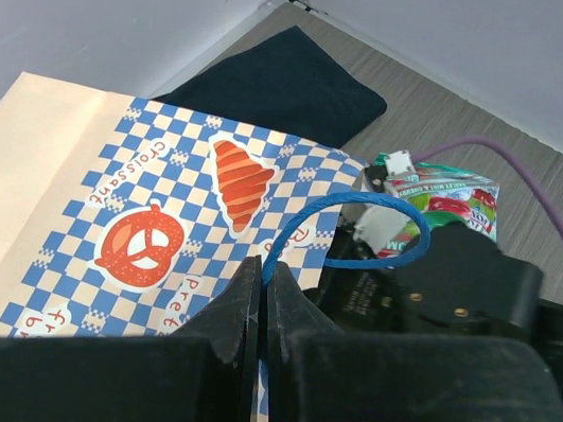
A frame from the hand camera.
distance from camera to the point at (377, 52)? 553 millimeters.
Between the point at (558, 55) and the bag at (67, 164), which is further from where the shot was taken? The point at (558, 55).
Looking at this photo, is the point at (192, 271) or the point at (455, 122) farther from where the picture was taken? The point at (455, 122).
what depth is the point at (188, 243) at 259 millimeters.
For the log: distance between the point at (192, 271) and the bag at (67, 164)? 122 millimeters.
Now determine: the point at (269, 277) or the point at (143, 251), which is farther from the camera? The point at (143, 251).
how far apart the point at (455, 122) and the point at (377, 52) 140 millimeters.
